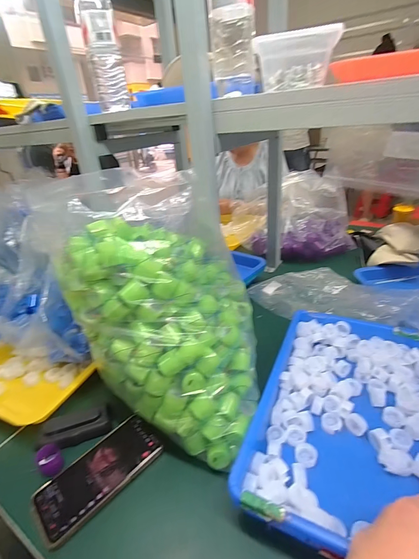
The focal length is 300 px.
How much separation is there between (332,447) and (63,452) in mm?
385

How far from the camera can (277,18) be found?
0.611 m

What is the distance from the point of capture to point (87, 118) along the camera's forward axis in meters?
0.604

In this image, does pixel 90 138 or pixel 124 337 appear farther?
pixel 90 138

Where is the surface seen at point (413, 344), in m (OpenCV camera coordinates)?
(0.353, 0.113, 0.512)

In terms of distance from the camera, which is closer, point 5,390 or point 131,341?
point 131,341

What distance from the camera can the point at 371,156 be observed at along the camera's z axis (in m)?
0.647

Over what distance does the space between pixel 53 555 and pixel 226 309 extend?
1.148ft

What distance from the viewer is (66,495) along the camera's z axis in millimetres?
378

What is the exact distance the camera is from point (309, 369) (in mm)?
498

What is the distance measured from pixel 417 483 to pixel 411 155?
0.581m

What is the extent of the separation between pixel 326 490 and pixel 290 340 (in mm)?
224

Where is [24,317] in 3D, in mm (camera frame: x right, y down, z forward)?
(-351, 72, 562)

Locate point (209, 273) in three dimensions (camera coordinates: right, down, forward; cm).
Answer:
(0.0, -0.9, 47.1)

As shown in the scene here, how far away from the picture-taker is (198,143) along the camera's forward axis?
46.9 centimetres

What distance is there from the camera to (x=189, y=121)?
0.457 metres

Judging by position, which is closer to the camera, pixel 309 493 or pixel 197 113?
pixel 309 493

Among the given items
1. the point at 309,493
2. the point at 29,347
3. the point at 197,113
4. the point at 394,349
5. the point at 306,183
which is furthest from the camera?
the point at 306,183

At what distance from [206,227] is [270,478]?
1.224 feet

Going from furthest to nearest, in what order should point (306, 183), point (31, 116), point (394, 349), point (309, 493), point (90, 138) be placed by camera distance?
1. point (306, 183)
2. point (31, 116)
3. point (90, 138)
4. point (394, 349)
5. point (309, 493)

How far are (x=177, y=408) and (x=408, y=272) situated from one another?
0.686m

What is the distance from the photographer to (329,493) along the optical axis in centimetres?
36.1

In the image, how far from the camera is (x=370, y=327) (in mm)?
549
